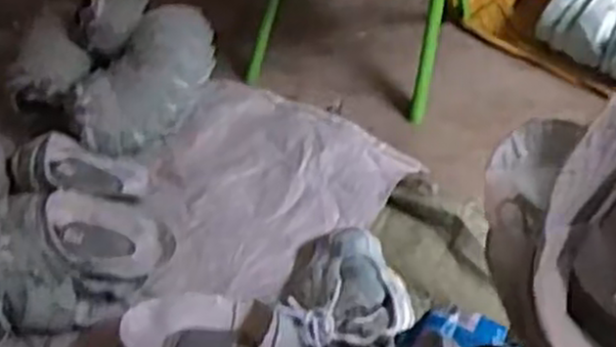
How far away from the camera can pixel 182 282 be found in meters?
1.16

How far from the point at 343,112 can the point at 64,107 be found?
51.7cm

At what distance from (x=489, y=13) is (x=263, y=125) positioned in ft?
1.93

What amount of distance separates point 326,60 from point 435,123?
26.1cm

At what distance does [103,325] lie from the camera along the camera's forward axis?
1110mm

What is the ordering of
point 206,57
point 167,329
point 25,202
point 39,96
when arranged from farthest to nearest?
point 206,57 > point 39,96 > point 25,202 > point 167,329

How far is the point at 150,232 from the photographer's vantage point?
121.5 cm

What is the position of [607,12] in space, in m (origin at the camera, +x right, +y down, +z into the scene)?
(0.567, -0.307, 1.428)

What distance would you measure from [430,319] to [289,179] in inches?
19.31

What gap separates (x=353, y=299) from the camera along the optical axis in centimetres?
100.8

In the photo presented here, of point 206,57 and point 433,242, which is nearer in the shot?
point 433,242

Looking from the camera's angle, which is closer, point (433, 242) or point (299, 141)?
point (433, 242)

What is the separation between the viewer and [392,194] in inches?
49.23

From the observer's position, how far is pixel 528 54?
154.9 centimetres

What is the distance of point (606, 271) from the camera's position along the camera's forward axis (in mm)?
485

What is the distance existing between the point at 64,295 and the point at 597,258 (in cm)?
81.9

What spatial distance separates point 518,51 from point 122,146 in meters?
0.83

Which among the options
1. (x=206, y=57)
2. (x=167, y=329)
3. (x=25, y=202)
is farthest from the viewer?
(x=206, y=57)

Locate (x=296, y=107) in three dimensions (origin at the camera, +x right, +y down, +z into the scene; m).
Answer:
(-0.023, -0.128, 1.422)

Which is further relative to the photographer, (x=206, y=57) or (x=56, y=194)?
(x=206, y=57)

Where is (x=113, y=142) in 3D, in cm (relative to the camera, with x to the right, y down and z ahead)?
(-35.1, -5.7, 133.8)

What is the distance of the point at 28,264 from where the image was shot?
1081mm

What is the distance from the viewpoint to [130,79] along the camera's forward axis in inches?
51.99
